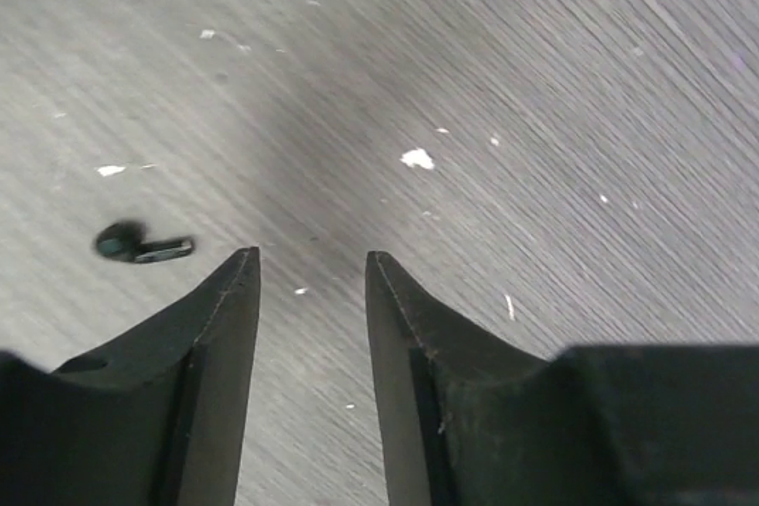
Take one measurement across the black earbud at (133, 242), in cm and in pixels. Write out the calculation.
Actual size ~ 3.5 cm
Edge pixels: (95, 242), (193, 242)
Apparent size = 193 - 95 = 98 px
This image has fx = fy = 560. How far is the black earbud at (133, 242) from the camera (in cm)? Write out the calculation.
Depth = focal length * actual size / apparent size = 560 * 3.5 / 98 = 20.0 cm
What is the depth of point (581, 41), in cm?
18.6
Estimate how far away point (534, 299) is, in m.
0.203
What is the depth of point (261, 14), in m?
0.184
